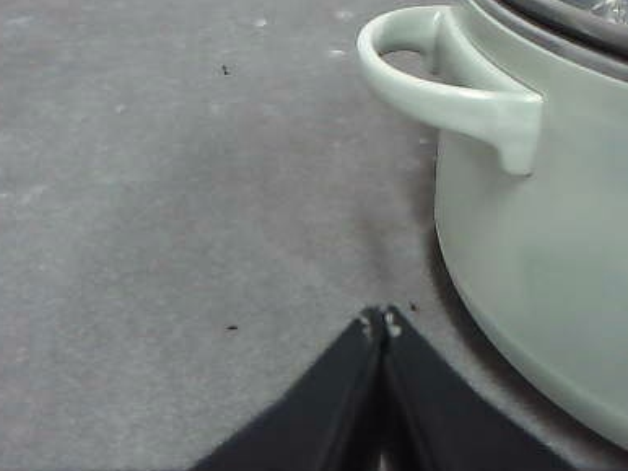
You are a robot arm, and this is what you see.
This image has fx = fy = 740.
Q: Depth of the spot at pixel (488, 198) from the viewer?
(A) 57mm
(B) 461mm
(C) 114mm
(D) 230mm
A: D
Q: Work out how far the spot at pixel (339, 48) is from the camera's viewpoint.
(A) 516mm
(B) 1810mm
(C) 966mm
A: A
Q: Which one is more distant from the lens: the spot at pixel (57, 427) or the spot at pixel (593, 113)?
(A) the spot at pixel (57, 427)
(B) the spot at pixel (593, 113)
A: A
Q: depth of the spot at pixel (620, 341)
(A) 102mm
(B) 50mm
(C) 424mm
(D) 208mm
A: D
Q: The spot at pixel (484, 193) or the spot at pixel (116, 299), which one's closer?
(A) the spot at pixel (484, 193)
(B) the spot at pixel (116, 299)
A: A
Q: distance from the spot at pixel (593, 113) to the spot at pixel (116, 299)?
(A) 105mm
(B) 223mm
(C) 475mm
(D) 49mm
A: B
